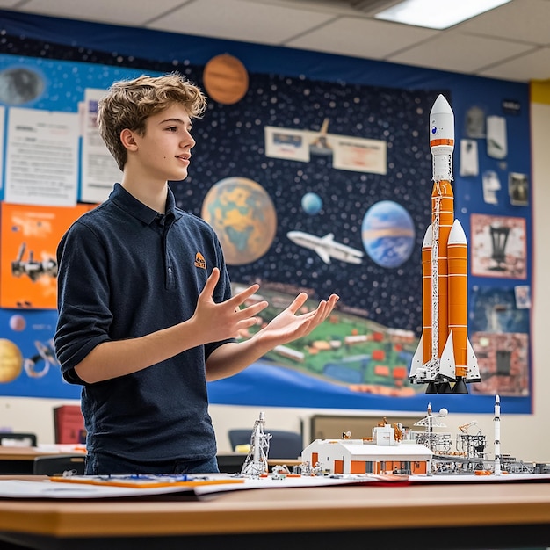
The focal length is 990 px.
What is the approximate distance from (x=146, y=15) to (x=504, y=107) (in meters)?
2.74

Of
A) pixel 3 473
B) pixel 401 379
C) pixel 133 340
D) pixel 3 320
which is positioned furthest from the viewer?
pixel 401 379

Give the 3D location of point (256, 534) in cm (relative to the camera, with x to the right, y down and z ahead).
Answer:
(-2, 33, 125)

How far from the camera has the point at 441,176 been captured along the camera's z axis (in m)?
2.93

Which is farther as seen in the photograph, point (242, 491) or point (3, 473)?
point (3, 473)

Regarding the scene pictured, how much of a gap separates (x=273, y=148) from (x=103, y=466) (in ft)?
14.9

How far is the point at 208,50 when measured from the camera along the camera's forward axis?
20.6 ft

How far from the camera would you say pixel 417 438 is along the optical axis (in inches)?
99.3

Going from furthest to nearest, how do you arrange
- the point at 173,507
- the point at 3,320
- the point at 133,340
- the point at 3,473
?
the point at 3,320, the point at 3,473, the point at 133,340, the point at 173,507

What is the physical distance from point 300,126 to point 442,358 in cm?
397

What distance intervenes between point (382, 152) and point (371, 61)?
2.07 feet

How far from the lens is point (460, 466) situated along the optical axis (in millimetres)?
2346

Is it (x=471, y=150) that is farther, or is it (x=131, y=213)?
(x=471, y=150)

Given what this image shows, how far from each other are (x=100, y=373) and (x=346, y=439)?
667 mm

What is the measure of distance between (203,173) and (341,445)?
417 cm

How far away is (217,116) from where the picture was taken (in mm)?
6293

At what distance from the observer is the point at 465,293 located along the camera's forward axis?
286 centimetres

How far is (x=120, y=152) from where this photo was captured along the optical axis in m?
2.34

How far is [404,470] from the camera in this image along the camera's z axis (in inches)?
84.7

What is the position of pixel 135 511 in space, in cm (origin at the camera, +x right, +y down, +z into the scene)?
(-16, 28, 116)

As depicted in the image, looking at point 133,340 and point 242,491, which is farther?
point 133,340

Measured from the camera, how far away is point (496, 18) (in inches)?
235

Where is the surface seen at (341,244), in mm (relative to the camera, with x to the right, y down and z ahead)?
(440, -201, 6562)
